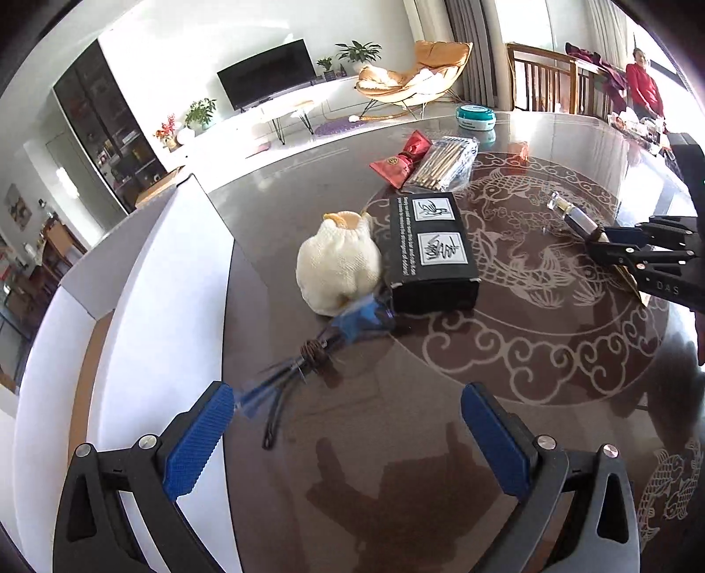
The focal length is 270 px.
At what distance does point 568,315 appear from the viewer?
150 mm

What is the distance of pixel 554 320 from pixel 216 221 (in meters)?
0.33

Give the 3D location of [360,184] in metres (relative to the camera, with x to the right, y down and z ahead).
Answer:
(0.019, -0.147, 0.310)

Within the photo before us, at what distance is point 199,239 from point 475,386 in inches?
9.32

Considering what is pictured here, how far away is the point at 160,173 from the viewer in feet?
7.20

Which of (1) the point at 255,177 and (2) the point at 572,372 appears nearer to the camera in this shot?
(2) the point at 572,372

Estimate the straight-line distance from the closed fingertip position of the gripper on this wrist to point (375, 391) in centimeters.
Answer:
4.1

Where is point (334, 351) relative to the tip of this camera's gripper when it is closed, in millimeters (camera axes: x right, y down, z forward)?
(-7, -3, 56)

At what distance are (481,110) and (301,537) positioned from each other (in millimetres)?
579

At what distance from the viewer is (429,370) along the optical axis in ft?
0.53

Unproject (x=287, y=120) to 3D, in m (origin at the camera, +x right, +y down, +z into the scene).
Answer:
(-0.542, -1.725, 2.076)

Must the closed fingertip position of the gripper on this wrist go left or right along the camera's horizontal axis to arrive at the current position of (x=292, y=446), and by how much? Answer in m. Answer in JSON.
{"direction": "left", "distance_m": 0.033}

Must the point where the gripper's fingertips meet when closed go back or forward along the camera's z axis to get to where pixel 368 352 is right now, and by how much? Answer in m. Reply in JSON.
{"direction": "forward", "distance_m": 0.049}

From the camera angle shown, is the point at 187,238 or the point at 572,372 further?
the point at 187,238

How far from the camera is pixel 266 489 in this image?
13.6cm

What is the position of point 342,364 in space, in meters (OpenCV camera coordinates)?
(-0.002, 0.039, 0.179)

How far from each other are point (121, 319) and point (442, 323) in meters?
0.19

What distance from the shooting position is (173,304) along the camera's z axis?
0.505 ft

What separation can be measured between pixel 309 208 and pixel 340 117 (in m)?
2.51

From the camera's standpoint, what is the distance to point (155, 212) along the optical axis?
233 mm

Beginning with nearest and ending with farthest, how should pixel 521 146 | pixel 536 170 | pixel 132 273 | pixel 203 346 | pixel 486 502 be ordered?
1. pixel 486 502
2. pixel 132 273
3. pixel 203 346
4. pixel 536 170
5. pixel 521 146

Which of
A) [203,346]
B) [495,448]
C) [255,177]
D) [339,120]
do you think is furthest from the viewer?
[339,120]

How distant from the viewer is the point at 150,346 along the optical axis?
0.12 meters

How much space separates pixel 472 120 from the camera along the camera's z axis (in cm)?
34.1

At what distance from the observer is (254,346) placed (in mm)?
206

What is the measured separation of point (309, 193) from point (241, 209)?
0.362ft

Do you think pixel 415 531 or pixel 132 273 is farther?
pixel 132 273
